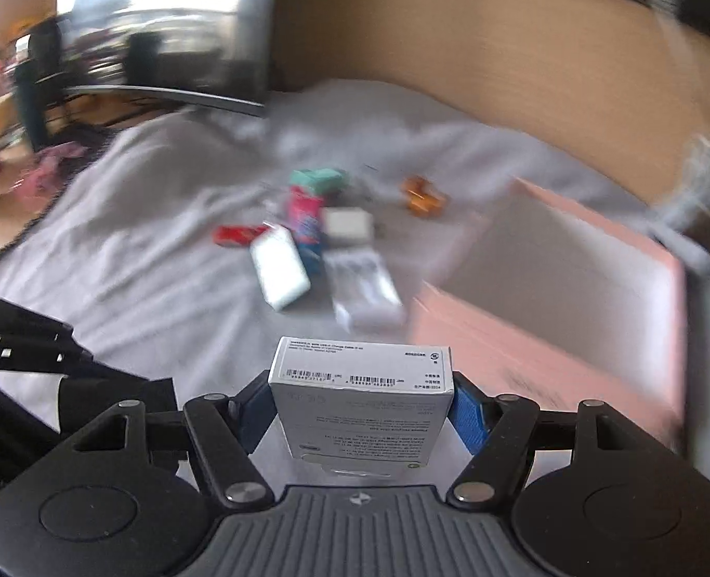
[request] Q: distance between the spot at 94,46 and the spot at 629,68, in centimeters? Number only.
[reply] 93.5
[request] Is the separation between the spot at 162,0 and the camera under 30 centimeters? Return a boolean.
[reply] false
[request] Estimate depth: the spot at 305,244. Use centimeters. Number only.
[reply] 35.4
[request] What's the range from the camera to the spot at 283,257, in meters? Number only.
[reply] 0.345
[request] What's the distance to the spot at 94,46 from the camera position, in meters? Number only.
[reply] 0.569
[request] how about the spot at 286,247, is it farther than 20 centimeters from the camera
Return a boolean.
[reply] true
